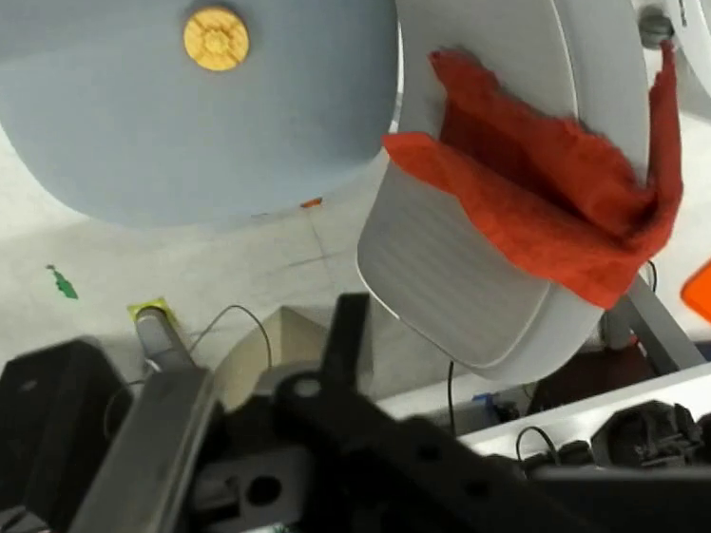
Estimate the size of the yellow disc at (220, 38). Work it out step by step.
Physical size ≈ 7.2 cm
Edge pixels: (183, 38), (248, 38)
Size in the image = 248 - 183 = 65 px
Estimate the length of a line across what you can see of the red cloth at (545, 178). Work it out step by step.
Physical size ≈ 21.4 cm
Edge pixels: (427, 183), (681, 174)
Size in the image = √((681 - 427)² + (183 - 174)²) = 254 px
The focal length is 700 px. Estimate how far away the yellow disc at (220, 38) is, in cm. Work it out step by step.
Distance = focal length × physical size / size in the image = 700 × 7.2 / 65 = 77.5 cm
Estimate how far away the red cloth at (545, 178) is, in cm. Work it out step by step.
Distance = focal length × physical size / size in the image = 700 × 21.4 / 254 = 59.0 cm
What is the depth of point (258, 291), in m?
1.574
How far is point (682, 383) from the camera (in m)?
1.052
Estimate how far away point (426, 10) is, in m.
0.618
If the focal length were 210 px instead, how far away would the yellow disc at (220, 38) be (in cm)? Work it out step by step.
Distance = focal length × physical size / size in the image = 210 × 7.2 / 65 = 23.3 cm
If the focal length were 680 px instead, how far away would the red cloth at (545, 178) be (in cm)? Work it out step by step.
Distance = focal length × physical size / size in the image = 680 × 21.4 / 254 = 57.3 cm
